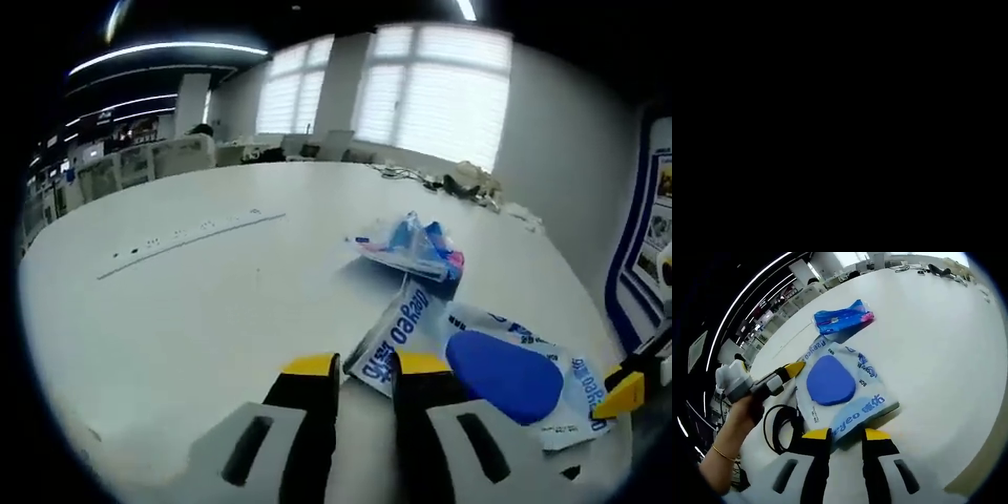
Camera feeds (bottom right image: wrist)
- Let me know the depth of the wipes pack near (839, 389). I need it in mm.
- about 158 millimeters
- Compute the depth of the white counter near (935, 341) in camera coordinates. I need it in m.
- about 0.133 meters
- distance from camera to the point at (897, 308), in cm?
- about 21.3 centimeters
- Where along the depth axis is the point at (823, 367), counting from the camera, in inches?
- about 7.8 inches
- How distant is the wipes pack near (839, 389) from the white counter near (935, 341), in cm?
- about 18.2 centimeters
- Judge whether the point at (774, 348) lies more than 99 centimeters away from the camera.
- nope
